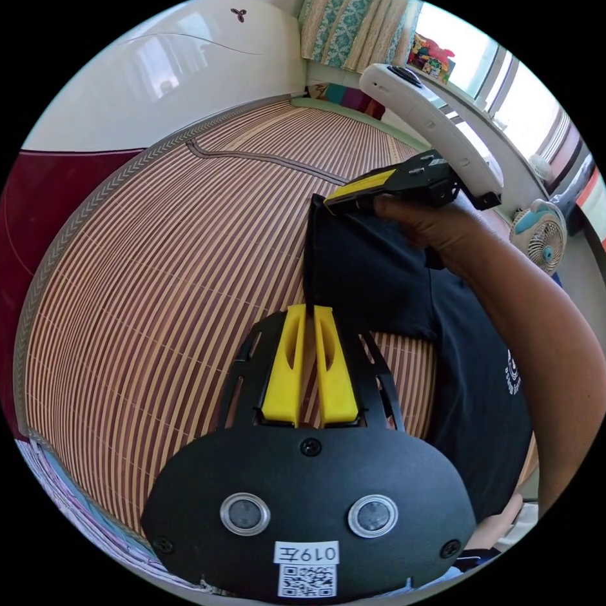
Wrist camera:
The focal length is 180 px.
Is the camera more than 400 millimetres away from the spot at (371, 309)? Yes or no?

no

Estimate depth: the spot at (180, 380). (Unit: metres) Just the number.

0.18

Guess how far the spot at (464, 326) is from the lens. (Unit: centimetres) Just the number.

27

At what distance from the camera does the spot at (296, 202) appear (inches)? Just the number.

13

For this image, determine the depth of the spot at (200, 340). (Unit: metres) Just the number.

0.20

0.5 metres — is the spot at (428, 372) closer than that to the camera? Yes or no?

yes

